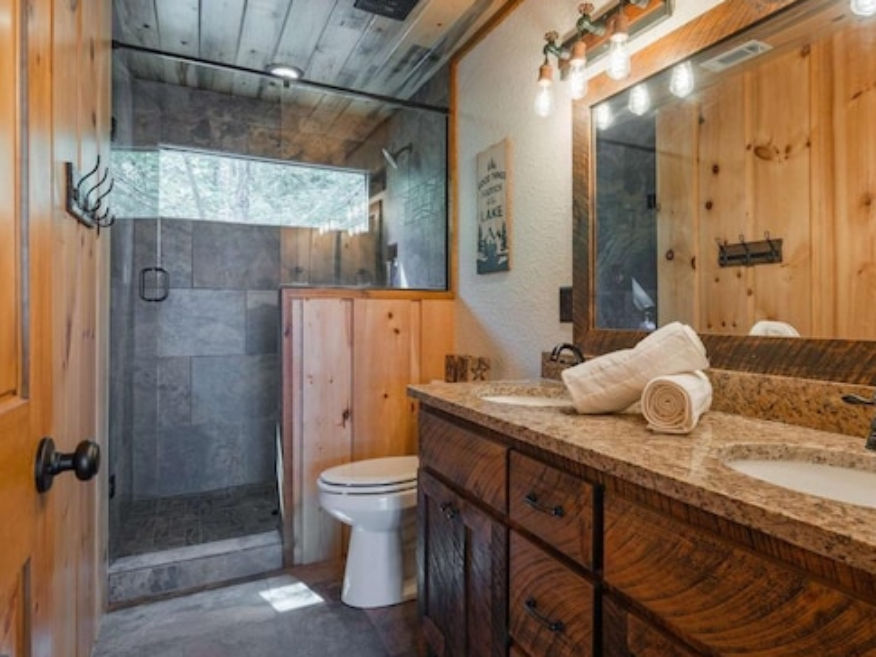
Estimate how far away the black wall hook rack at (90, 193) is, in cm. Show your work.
Edges: (98, 155), (100, 229)
Physical span: about 21.1 cm
Span in the image = sqrt((100 - 98)^2 + (229 - 155)^2) = 74 px
Focal length: about 510 px
Depth = focal length * physical span / span in the image = 510 * 21.1 / 74 = 145.4 cm
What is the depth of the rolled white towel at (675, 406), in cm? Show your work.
Edges: (638, 402), (711, 402)
Physical span: about 15.5 cm
Span in the image = 711 - 638 = 73 px
Depth = focal length * physical span / span in the image = 510 * 15.5 / 73 = 108.3 cm
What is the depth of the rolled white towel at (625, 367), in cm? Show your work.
Edges: (570, 401), (703, 342)
Physical span: about 34.8 cm
Span in the image = sqrt((703 - 570)^2 + (401 - 342)^2) = 145 px
Depth = focal length * physical span / span in the image = 510 * 34.8 / 145 = 122.4 cm
